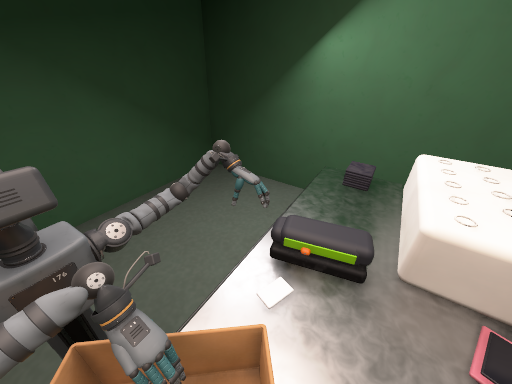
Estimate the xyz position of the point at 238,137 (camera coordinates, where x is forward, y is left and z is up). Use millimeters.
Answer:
(3406, 273, 850)

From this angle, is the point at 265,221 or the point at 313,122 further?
the point at 313,122

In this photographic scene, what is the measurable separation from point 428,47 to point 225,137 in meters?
2.614

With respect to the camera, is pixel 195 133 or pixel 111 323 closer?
pixel 111 323

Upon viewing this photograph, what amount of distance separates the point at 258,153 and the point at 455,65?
7.458 ft

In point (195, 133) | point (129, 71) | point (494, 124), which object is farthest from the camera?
point (195, 133)

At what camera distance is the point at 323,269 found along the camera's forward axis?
36.02 inches

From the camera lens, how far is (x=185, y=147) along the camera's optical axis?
3.293 meters

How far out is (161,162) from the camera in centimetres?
300.9

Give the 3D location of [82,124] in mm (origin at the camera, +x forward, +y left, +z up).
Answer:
(2120, 1684, 655)

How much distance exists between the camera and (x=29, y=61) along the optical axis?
1.711 m

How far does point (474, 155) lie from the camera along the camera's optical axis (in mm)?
2037

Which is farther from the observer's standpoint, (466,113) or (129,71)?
(129,71)

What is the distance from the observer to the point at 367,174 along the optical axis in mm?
1519

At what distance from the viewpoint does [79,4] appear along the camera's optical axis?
6.097 ft

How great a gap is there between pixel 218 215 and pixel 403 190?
5.989 ft

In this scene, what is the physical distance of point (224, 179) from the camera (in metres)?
3.362

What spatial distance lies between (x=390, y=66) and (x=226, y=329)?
2577 millimetres

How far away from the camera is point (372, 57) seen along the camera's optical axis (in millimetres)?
2133

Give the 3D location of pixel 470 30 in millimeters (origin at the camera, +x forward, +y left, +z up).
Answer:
(1740, -1709, 1287)

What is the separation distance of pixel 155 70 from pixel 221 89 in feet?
3.050

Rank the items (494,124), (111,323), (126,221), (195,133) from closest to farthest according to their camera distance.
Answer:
1. (111,323)
2. (126,221)
3. (494,124)
4. (195,133)

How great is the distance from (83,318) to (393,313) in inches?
44.62
